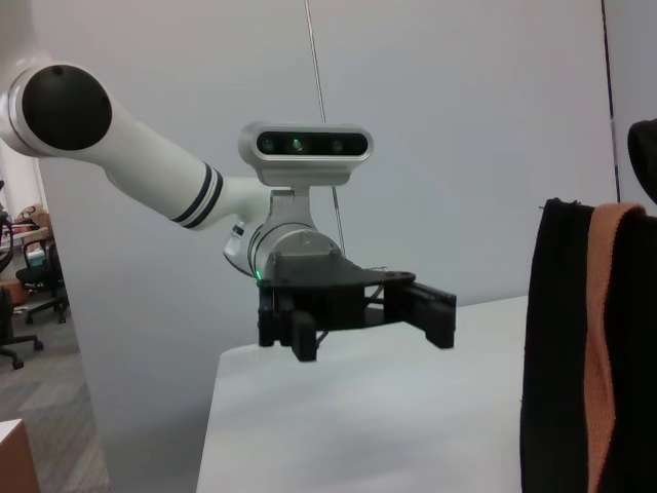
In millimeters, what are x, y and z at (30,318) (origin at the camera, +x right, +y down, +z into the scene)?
(-2097, 489, 4312)

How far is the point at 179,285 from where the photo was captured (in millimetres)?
878

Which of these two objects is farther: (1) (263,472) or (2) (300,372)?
(2) (300,372)

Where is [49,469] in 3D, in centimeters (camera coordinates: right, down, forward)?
(-96.5, 75.0, 212.0)

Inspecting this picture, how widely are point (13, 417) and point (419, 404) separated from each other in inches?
100.16

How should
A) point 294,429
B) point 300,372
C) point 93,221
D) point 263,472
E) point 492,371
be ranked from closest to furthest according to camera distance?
point 263,472, point 294,429, point 492,371, point 300,372, point 93,221

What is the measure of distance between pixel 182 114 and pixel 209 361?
0.349 metres

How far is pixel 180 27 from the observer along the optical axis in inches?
32.62

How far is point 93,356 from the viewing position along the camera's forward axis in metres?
0.882

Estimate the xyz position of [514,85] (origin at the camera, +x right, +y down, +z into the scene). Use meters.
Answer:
(0.256, -0.231, 0.893)

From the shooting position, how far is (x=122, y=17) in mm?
819

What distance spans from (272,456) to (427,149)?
0.512m

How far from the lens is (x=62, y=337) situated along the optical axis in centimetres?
378.7

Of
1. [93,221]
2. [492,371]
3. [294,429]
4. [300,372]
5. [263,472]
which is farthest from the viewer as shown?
[93,221]

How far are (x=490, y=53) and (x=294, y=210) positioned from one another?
1.651 feet

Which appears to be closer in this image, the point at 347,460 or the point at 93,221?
the point at 347,460

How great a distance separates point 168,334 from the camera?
2.909 ft

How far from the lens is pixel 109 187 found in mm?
848

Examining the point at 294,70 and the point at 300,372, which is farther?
the point at 294,70

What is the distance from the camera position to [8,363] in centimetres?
344.9

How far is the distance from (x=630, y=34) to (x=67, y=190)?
0.787 metres

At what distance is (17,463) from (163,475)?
54.4 cm

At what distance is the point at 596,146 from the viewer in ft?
3.019
